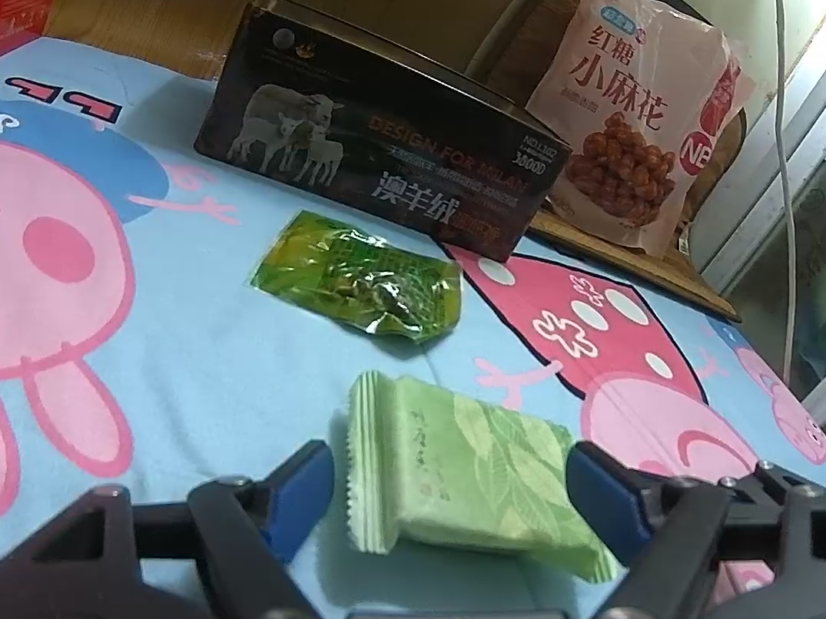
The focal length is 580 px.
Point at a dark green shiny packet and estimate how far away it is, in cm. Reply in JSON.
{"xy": [363, 281], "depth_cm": 23.8}
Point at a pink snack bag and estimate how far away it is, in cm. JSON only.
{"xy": [643, 93], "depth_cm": 46.1}
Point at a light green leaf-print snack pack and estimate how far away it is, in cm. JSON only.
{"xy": [474, 473], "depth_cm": 16.4}
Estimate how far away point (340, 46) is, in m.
0.260
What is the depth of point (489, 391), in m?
0.240
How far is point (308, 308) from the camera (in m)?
0.220
